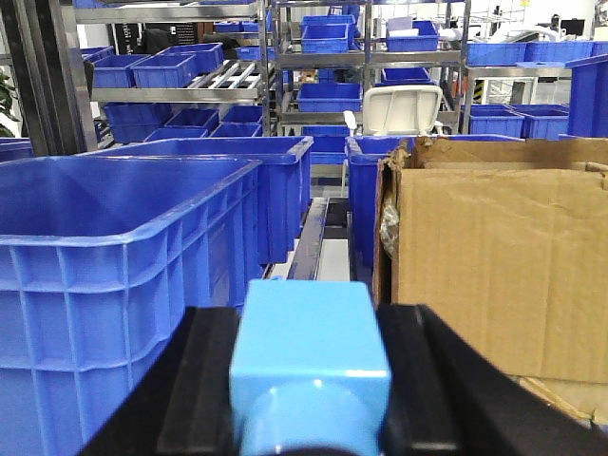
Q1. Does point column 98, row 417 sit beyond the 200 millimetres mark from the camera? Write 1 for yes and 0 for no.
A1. 1

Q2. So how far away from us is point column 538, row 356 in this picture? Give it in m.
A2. 0.353 metres.

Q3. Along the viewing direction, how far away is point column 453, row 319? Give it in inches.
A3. 14.1 inches or so.

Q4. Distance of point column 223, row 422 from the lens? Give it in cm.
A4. Point column 223, row 422 sits about 7.8 centimetres away.

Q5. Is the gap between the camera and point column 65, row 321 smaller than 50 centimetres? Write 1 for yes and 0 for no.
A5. 1

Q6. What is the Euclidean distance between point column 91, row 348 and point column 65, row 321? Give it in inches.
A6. Best guess: 0.9 inches.

